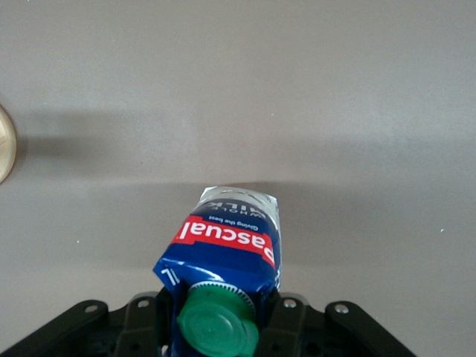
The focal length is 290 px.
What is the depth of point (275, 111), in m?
0.329
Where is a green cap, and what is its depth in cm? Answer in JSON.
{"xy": [216, 319], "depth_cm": 11.9}
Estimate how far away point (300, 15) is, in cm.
31.4
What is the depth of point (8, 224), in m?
0.341
